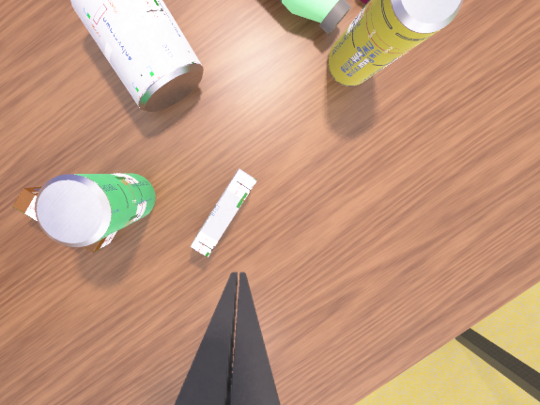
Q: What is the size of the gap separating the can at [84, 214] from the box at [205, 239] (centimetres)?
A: ~5.9 cm.
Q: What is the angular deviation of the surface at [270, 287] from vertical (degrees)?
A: ~90 deg.
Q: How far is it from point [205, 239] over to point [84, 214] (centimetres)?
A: ~11.8 cm.
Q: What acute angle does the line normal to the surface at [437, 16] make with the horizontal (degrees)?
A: ~89 deg.
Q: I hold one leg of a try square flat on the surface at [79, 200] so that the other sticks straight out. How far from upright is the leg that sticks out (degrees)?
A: ~0 deg.
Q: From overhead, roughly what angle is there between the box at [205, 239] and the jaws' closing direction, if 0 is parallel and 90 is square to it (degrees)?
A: ~58 deg.
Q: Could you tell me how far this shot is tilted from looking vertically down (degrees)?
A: ~10 deg.
